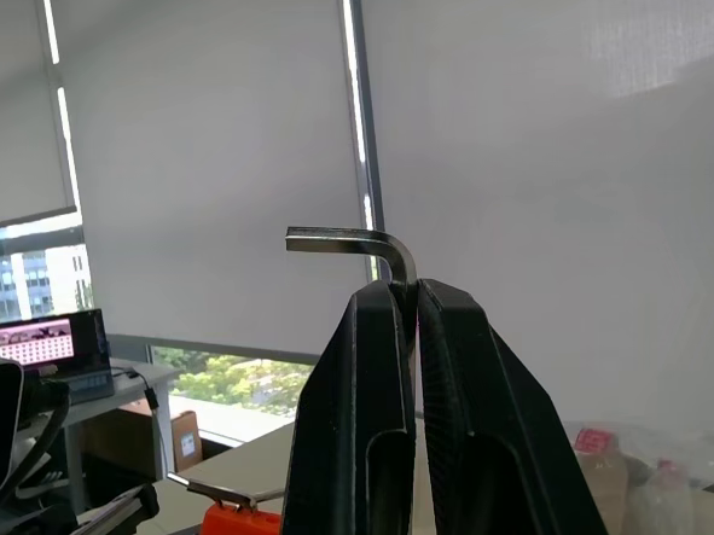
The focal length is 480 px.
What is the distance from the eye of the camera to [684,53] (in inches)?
22.66

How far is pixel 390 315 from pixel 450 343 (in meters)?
0.011

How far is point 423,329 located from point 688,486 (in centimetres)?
47.4

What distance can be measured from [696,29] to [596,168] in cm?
18.4

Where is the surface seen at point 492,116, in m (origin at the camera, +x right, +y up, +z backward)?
(0.208, 0.232, -0.742)

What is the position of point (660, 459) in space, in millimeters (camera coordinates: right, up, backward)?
(292, -185, -464)

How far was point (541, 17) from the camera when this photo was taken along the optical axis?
2.190ft

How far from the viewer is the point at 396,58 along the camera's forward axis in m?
0.817

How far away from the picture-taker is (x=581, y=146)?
26.50 inches

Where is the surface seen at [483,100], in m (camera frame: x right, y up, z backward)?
(0.196, 0.258, -0.746)

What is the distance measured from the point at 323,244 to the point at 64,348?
54.68 inches

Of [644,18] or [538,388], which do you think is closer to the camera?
[538,388]

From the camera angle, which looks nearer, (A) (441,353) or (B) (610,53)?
(A) (441,353)

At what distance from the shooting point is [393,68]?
825 millimetres

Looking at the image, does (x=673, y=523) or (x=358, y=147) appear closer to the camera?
(x=673, y=523)

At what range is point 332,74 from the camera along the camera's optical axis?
35.43 inches

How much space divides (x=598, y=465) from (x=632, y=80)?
471 mm

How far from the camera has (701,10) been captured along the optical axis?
558 mm

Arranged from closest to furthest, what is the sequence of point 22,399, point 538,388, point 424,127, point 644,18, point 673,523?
point 538,388 → point 22,399 → point 673,523 → point 644,18 → point 424,127

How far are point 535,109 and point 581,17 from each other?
0.124 meters

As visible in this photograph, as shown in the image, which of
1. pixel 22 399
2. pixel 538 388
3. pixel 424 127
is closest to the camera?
pixel 538 388

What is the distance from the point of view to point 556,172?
2.297ft

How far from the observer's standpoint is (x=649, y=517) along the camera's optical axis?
1.271 ft
